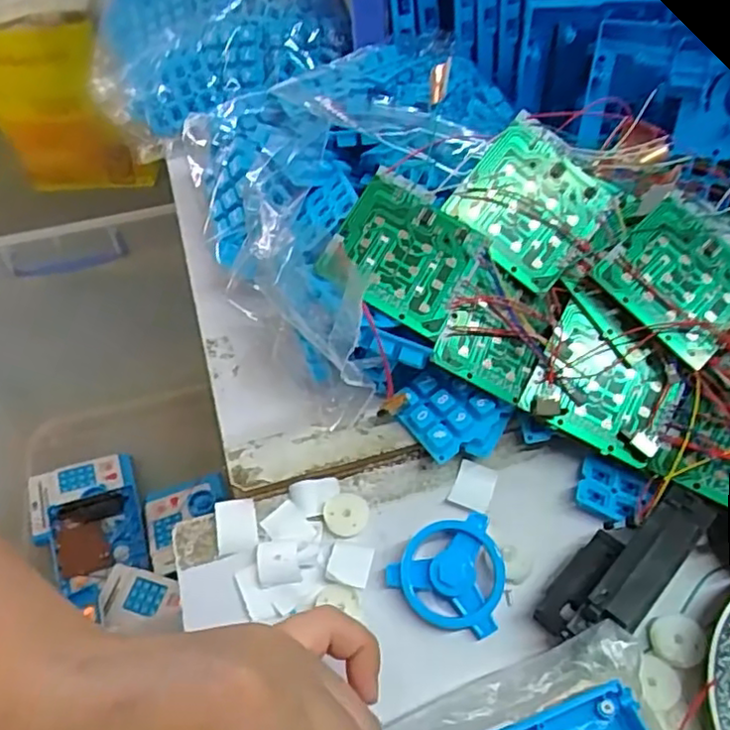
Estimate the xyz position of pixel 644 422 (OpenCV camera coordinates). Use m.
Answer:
(0.143, 0.029, 0.338)

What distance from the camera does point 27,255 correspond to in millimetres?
964

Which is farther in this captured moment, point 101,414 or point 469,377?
point 101,414

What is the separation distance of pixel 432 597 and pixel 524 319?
0.491 feet

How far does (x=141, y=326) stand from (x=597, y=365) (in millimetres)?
986

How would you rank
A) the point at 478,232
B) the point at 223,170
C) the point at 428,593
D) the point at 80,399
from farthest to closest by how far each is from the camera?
1. the point at 80,399
2. the point at 223,170
3. the point at 478,232
4. the point at 428,593

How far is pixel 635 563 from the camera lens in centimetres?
28.9

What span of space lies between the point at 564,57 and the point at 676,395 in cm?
27.3

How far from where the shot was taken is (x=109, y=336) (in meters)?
1.18

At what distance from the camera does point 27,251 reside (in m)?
0.96

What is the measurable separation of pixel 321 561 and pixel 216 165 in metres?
0.26

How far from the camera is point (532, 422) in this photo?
1.174 feet

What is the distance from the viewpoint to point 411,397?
1.171 feet

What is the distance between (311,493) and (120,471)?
0.83m

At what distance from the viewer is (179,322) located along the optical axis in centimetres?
117.8

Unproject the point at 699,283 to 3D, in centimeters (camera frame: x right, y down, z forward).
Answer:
(17.4, -4.3, 34.3)

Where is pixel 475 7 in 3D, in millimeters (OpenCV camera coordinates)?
(82, -264, 487)

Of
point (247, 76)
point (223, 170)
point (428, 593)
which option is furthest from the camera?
point (247, 76)

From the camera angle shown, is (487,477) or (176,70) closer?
(487,477)

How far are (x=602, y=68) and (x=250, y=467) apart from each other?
345 millimetres

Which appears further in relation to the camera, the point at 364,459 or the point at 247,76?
the point at 247,76

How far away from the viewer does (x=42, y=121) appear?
1.44 m

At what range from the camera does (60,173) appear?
155.4 cm
